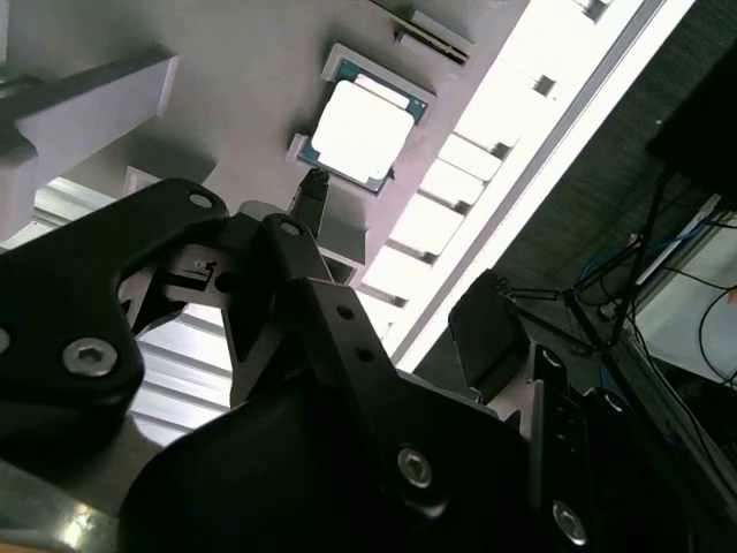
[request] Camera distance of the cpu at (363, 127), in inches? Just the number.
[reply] 9.0
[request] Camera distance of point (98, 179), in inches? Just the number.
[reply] 10.2
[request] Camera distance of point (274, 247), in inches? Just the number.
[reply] 4.0
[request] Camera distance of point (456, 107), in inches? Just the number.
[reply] 9.4
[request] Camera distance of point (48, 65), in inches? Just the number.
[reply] 9.0
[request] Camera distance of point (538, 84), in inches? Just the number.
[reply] 9.5
